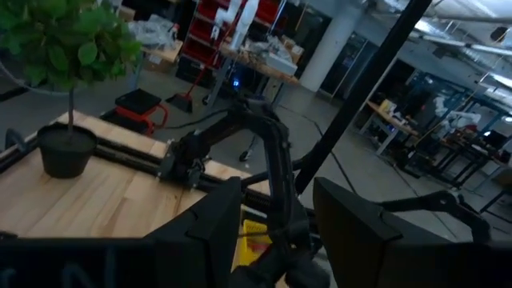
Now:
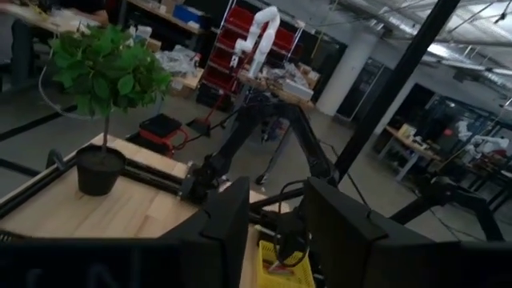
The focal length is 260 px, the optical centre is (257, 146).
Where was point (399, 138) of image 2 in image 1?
[380, 114]
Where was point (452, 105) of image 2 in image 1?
[430, 81]
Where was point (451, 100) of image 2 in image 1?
[430, 76]
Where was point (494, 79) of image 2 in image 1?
[471, 55]
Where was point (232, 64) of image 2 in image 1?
[213, 36]
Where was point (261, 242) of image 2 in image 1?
[245, 221]
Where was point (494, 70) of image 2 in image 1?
[472, 46]
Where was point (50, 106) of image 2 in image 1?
[12, 81]
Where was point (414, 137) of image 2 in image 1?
[394, 113]
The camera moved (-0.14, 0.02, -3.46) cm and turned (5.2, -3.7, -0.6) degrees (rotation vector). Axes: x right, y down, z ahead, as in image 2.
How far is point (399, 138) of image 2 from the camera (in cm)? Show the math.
Match in image 1: (380, 114)
Lens distortion: small
Without the rotation = (380, 114) rotated by (-5.2, 3.7, 0.6) degrees = (400, 139)
Parallax in x = 400 - 399 = 1 px, too small to triangulate
Estimated depth ≈ 508.9 cm
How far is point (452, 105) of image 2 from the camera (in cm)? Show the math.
Match in image 1: (430, 81)
Lens distortion: small
Without the rotation = (430, 81) rotated by (-5.2, 3.7, 0.6) degrees = (452, 105)
Parallax in x = 452 - 452 = 0 px, too small to triangulate
Estimated depth ≈ 509.0 cm
